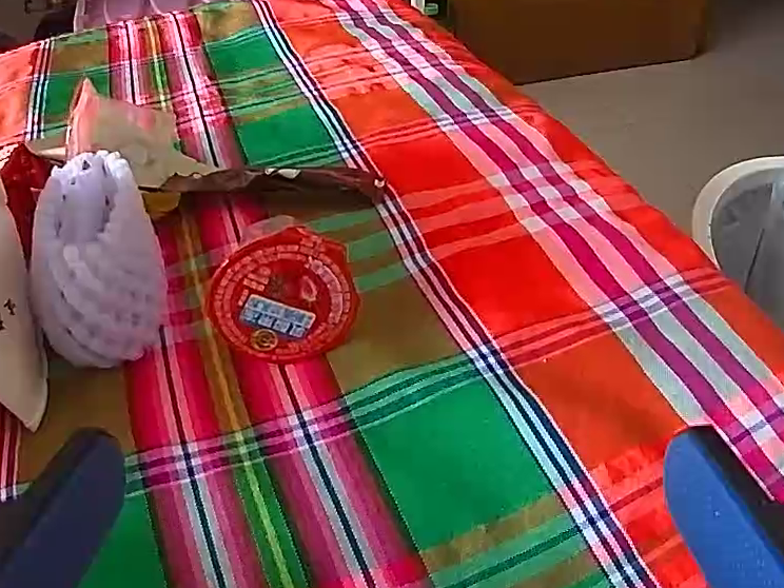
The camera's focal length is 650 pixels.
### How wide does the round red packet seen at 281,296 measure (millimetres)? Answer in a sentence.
I'd say 45mm.

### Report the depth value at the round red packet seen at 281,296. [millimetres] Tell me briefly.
Roughly 194mm from the viewpoint.

